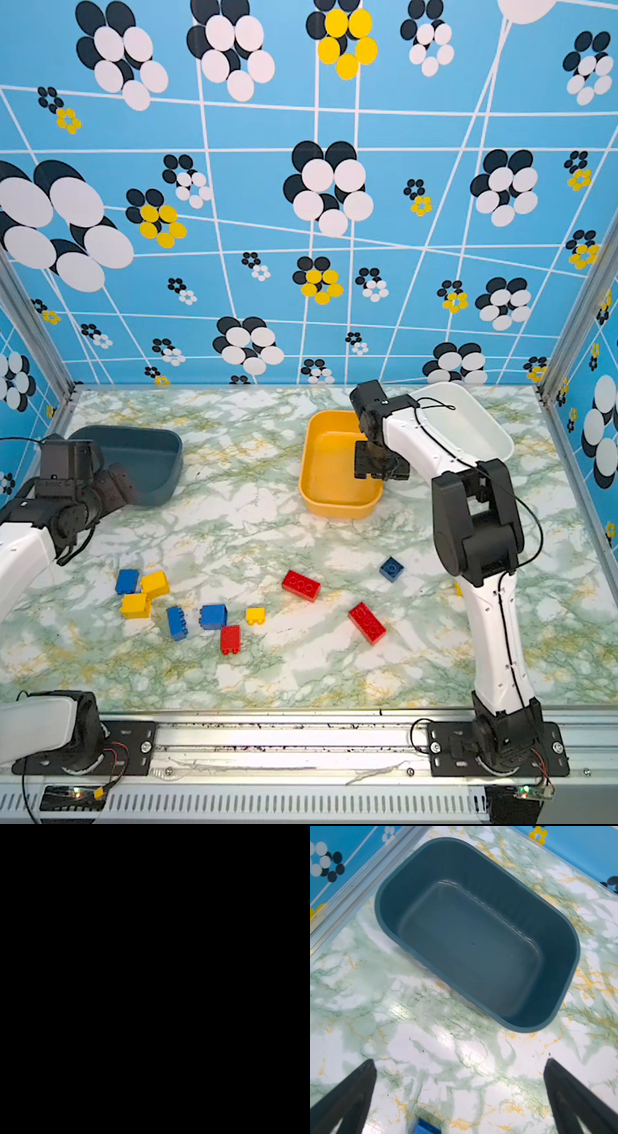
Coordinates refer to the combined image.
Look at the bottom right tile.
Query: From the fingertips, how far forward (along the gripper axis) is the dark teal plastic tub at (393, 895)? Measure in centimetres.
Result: Around 17.5 centimetres to go.
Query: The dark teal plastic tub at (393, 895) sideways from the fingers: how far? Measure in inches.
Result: 3.1 inches to the left, approximately.
